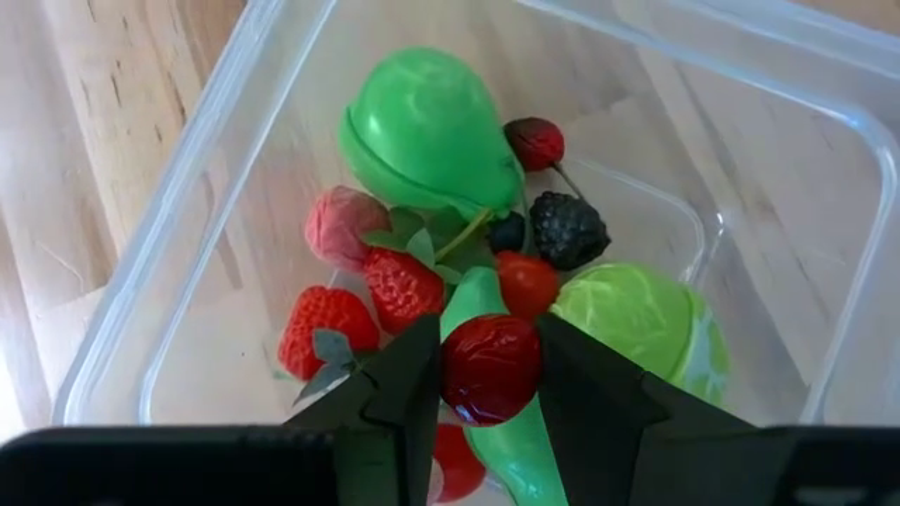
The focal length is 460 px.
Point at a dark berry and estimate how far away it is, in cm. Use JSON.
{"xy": [504, 229], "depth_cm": 13.8}
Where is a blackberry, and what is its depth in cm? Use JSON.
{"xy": [573, 239], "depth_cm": 13.8}
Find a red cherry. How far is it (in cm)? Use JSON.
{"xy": [492, 346], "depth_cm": 9.2}
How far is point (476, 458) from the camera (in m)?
0.134
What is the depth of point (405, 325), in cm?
13.2
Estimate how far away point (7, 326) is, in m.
0.187
